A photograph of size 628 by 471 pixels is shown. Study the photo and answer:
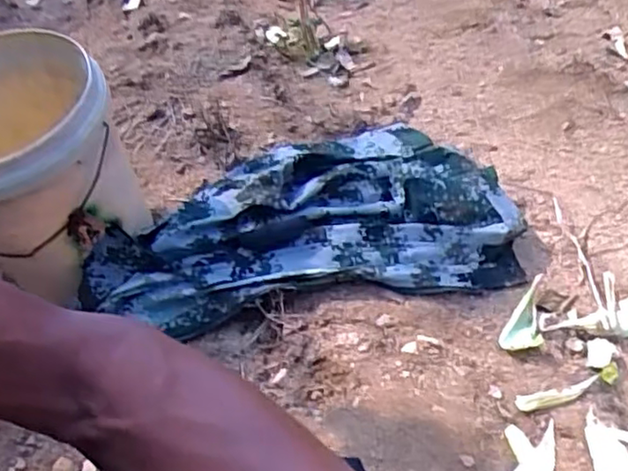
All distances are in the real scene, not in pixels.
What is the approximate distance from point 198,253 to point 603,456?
65.1 cm

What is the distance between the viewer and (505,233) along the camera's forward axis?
44.03 inches

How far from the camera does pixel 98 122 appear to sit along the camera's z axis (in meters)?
0.974

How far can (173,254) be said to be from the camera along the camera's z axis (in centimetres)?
106.8

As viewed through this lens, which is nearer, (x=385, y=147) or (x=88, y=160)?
(x=88, y=160)

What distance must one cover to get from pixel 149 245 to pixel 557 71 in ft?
3.239

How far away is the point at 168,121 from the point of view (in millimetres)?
1489

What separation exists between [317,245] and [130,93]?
2.788 feet

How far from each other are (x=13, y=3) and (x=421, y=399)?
228.7 cm

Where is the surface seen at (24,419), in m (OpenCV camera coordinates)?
(-0.143, 0.091, 0.321)

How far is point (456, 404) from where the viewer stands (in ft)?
2.871

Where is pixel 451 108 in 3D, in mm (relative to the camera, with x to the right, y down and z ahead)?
(312, -291, 1505)

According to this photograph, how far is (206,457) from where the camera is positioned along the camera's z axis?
298 millimetres

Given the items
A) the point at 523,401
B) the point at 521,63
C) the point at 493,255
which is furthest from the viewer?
the point at 521,63

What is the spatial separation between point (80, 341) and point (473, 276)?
0.853 meters

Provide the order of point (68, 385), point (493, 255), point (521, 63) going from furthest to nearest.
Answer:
point (521, 63), point (493, 255), point (68, 385)

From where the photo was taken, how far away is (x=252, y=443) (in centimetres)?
30.0

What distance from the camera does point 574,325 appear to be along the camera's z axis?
3.416ft

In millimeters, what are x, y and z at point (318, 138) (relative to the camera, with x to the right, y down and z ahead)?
(10, -209, 1419)

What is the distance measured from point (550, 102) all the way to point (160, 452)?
1.333 metres

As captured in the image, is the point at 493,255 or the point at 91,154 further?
the point at 493,255

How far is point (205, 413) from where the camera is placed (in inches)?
12.18
